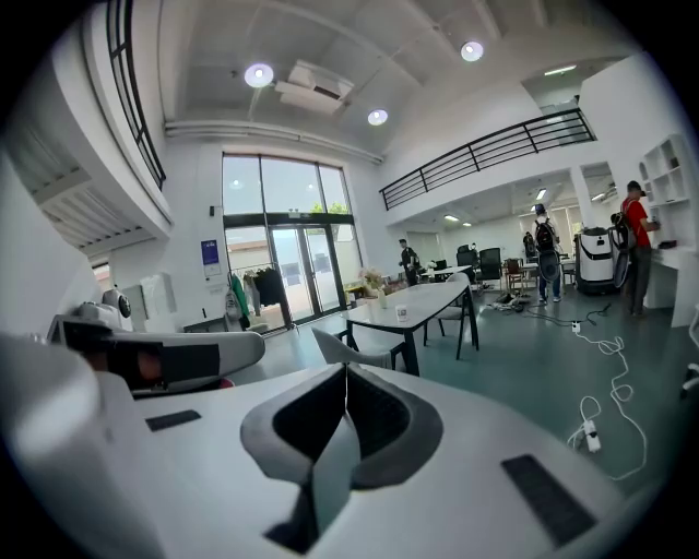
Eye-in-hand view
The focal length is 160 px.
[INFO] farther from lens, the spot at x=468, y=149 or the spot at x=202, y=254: The spot at x=468, y=149
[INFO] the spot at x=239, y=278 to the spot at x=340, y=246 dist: 2.67 meters
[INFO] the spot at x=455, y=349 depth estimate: 1.50 meters
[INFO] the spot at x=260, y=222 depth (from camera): 3.22 meters
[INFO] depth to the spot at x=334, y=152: 4.22 meters
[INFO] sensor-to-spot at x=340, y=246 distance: 4.50 meters
